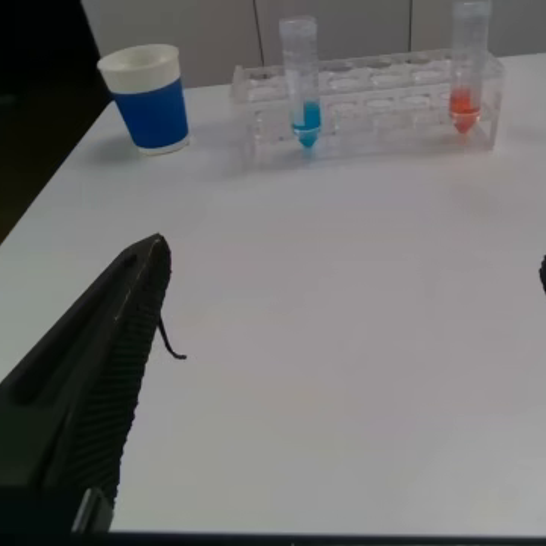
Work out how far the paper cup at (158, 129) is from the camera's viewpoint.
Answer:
48.8 cm.
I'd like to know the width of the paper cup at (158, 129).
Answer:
6.2 cm.
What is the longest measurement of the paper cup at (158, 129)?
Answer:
10.5 cm.
